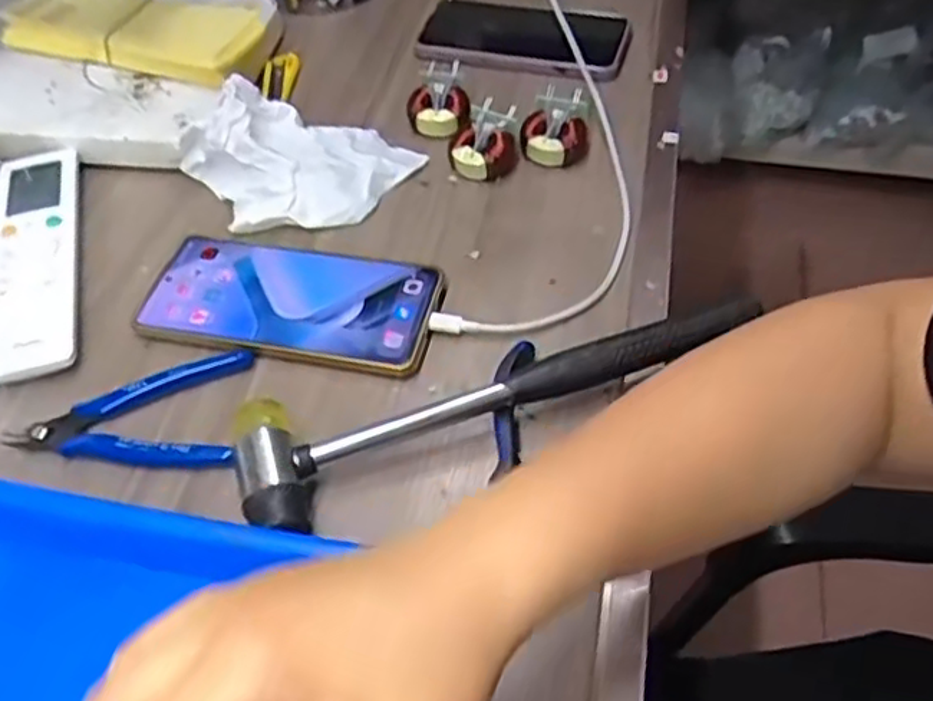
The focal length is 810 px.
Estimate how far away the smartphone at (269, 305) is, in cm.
45.6
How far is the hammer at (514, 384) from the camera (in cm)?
39.9
